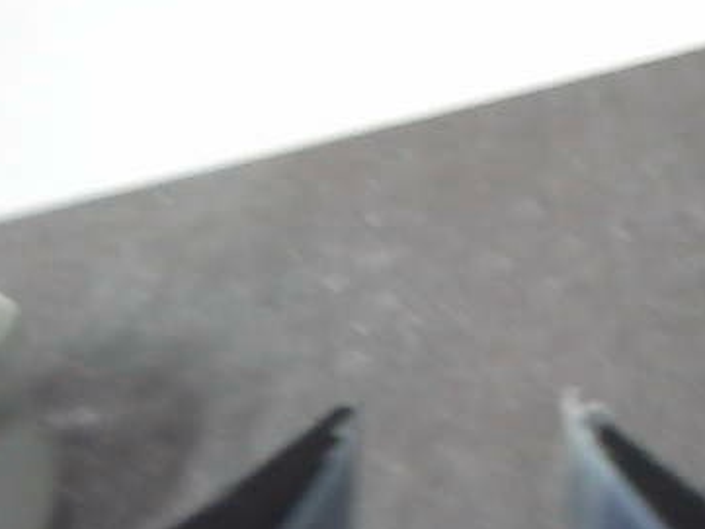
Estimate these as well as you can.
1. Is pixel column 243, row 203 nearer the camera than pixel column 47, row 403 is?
No
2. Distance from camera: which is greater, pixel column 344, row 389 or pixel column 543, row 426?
pixel column 344, row 389
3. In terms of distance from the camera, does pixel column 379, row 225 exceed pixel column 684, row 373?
Yes
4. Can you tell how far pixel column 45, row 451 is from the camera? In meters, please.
0.407
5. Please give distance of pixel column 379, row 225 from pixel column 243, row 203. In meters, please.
0.163
